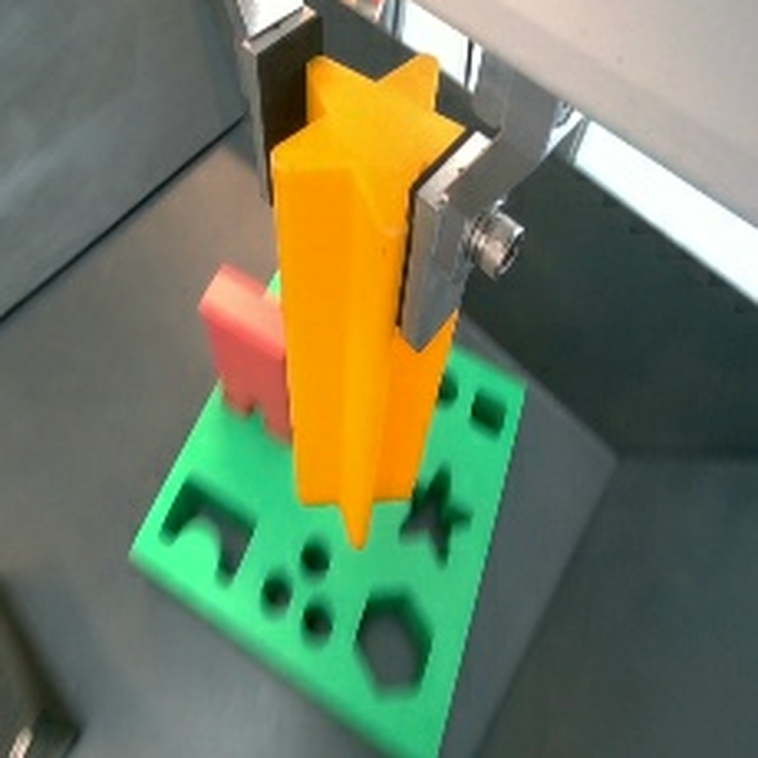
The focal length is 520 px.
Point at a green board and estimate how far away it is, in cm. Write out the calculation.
Pixel: (377, 634)
Opposite edges: (161, 487), (482, 566)
Size in pixels = √((482 - 161)² + (566 - 487)²) = 331 px
True size ≈ 23.8 cm
Depth = focal length · true size / size in pixels = 520 · 23.8 / 331 = 37.4 cm
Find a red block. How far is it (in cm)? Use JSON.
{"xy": [245, 324], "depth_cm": 32.5}
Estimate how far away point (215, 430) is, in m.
0.41
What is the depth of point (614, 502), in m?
0.43
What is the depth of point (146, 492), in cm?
43.3
